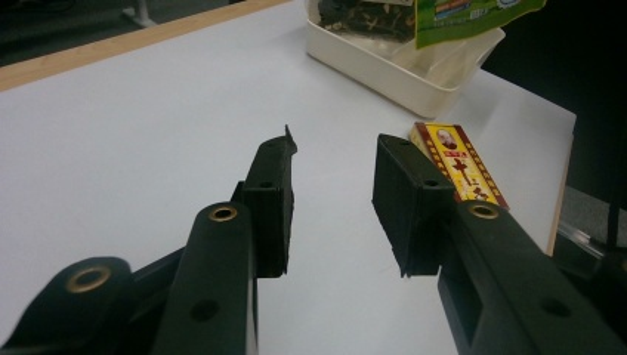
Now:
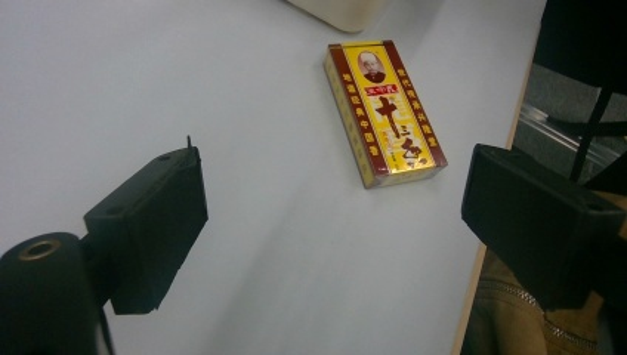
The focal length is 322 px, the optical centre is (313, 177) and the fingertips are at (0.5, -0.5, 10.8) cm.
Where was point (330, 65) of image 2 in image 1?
[416, 134]
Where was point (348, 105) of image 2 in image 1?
[431, 160]
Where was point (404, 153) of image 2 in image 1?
[475, 196]
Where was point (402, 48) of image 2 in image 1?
[468, 131]
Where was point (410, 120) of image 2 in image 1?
[478, 176]
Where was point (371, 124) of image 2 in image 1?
[450, 174]
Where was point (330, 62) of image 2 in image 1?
[416, 133]
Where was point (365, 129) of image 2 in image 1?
[446, 176]
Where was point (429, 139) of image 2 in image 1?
[493, 190]
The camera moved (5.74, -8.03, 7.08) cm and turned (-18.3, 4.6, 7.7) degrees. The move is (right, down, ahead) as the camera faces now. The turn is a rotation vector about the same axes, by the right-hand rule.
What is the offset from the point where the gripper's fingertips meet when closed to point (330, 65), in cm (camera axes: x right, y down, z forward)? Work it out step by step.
In image 1: (416, 134)
Lens distortion: small
Without the rotation = (416, 134) rotated by (18.3, -4.6, -7.7) degrees = (383, 10)
Shift in y = 10 - 65 = -55 px
Pixels from centre = 10 - 177 = -167 px
Depth = (focal length * move down - pixels from centre * move ahead) / shift = (322 * (-8.03) - (-167) * 7.08) / (-55) = (-2585.66 - (-1182.36)) / (-55) = -1403.3 / (-55) = 25.5 cm
Right of the camera = (x - centre x) * depth / focal length = (330 - 313) * 25.5 / 322 = 1.3 cm
Down from the camera = (y - centre y) * depth / focal length = (65 - 177) * 25.5 / 322 = -8.9 cm
Offset = (right, down, depth) - fingertips = (1.3, -8.9, 25.5) - (0.5, -0.5, 10.8) = (0.8, -8.4, 14.7) cm
Between the fingers? no
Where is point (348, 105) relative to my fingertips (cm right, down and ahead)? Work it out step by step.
In image 1: (431, 160)
Lens distortion: small
Without the rotation = (431, 160) rotated by (18.3, -4.6, -7.7) degrees = (400, 38)
Shift in y = 38 - 105 = -67 px
Pixels from centre = 38 - 177 = -139 px
Depth = (focal length * move down - pixels from centre * move ahead) / shift = (322 * (-8.03) - (-139) * 7.08) / (-67) = (-2585.66 - (-984.12)) / (-67) = -1601.54 / (-67) = 23.9 cm
Right of the camera = (x - centre x) * depth / focal length = (348 - 313) * 23.9 / 322 = 2.6 cm
Down from the camera = (y - centre y) * depth / focal length = (105 - 177) * 23.9 / 322 = -5.3 cm
Offset = (right, down, depth) - fingertips = (2.6, -5.3, 23.9) - (0.5, -0.5, 10.8) = (2.1, -4.8, 13.1) cm
Between the fingers? no
